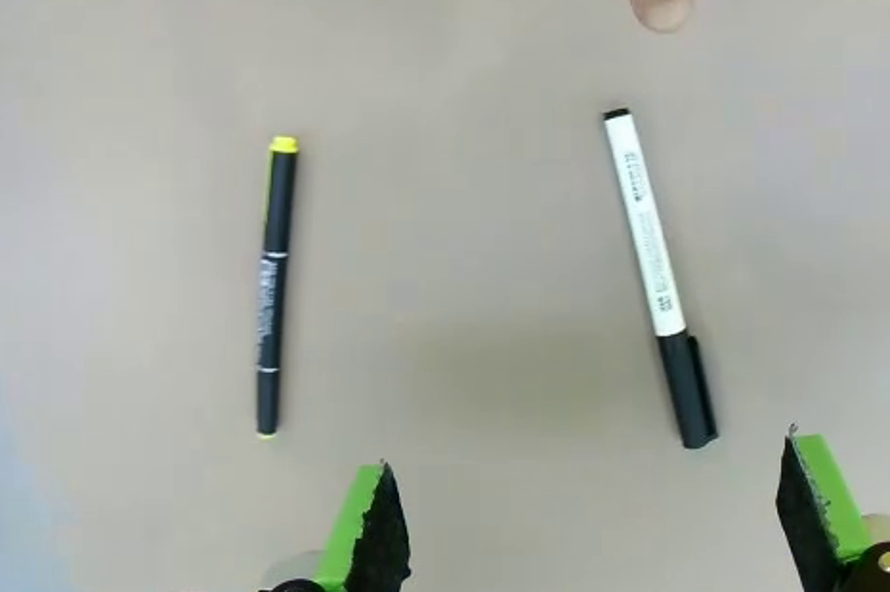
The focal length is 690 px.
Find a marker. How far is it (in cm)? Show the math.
Pixel: (678, 346)
Opposite edges: (617, 109), (703, 446)
Apparent size = √((703 − 617)² + (446 − 109)²) = 348 px
Real size ≈ 13.8 cm
Depth = focal length × real size / apparent size = 690 × 13.8 / 348 = 27.4 cm
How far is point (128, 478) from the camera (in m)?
0.312
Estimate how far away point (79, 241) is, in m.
0.289
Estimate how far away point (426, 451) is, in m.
0.290
